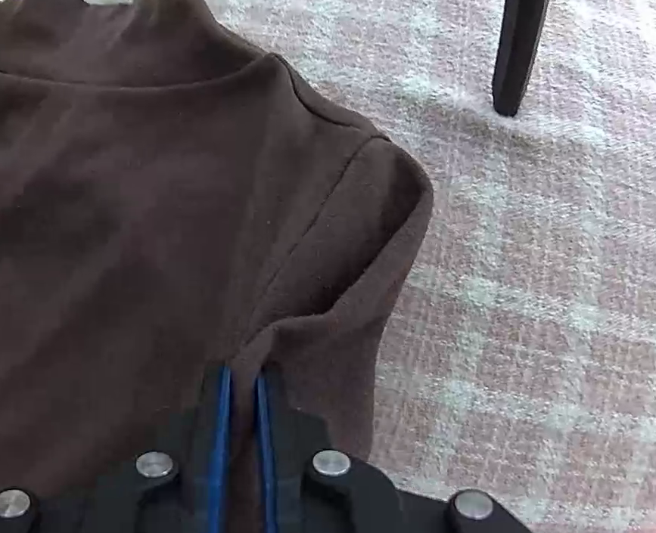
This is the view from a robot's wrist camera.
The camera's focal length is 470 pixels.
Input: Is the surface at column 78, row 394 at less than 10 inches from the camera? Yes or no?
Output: yes
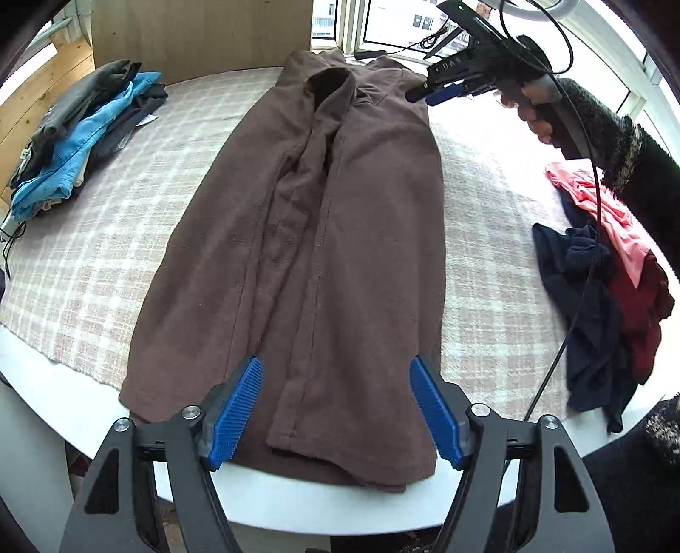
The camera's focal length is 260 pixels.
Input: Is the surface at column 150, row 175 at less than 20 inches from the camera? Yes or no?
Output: yes
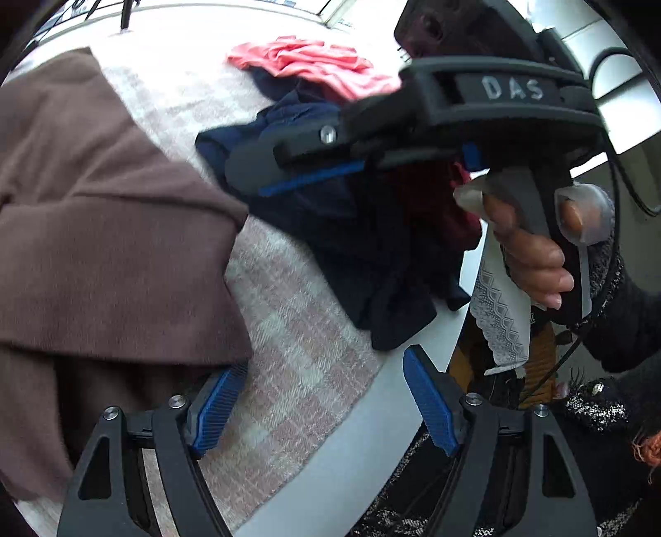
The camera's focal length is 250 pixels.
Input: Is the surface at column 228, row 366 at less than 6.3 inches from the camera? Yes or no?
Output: yes
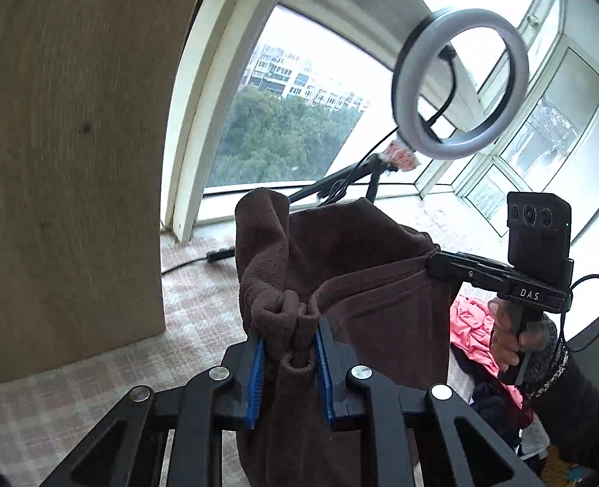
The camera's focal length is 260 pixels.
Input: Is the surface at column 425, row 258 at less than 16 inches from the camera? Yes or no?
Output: yes
